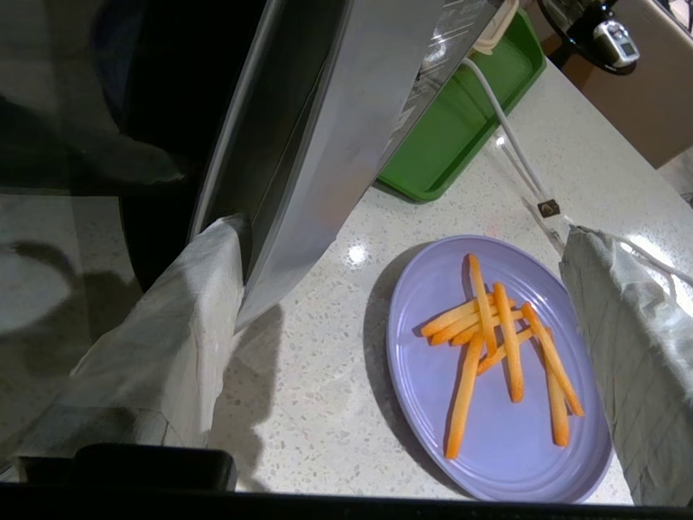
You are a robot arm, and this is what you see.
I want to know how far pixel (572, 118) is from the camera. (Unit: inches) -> Somewhere near 21.4 inches.
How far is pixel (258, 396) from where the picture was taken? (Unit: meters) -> It's roughly 0.264 meters from the lens.
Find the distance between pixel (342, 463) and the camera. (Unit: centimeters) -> Approximately 26.3 centimeters.
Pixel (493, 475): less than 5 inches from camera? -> no
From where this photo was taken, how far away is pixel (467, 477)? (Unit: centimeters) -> Pixel (467, 477) sits about 28.3 centimeters away.
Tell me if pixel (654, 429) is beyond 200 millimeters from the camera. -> no
